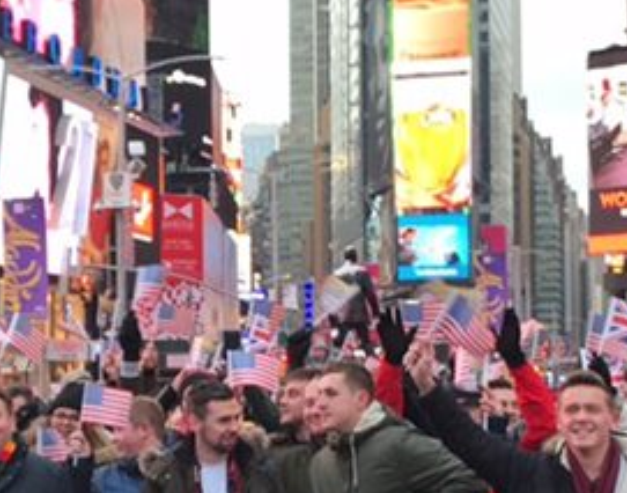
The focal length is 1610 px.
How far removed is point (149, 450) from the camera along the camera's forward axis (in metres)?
7.27

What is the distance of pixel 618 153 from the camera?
7881 centimetres

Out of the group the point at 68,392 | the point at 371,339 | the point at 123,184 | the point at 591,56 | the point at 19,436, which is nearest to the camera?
the point at 19,436

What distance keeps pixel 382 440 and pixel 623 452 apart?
101 cm

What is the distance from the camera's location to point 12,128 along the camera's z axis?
57912 mm

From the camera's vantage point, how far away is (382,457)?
21.3ft

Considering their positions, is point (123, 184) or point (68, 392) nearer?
point (68, 392)

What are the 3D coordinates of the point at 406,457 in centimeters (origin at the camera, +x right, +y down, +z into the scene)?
(37, 85, 646)

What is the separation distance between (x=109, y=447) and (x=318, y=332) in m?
3.93

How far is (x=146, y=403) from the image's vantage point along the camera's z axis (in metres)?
7.42

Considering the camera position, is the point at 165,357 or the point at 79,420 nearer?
the point at 79,420

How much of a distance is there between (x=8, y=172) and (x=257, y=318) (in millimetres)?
43343

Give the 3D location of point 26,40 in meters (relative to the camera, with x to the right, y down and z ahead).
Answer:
(-10.50, -7.52, 59.13)

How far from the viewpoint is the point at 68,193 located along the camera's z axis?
63584 millimetres

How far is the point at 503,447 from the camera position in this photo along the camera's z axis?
616 centimetres

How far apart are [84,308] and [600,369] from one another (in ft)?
185

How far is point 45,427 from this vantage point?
8.47 meters

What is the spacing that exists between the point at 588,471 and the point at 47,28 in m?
58.9

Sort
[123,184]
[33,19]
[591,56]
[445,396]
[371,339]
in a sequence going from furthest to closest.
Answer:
[591,56], [33,19], [123,184], [371,339], [445,396]

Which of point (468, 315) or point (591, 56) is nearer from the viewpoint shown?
point (468, 315)

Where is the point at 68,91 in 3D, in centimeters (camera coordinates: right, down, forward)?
(-996, -628, 6553)

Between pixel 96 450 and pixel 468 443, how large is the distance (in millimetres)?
2485

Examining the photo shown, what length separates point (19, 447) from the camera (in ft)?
21.7
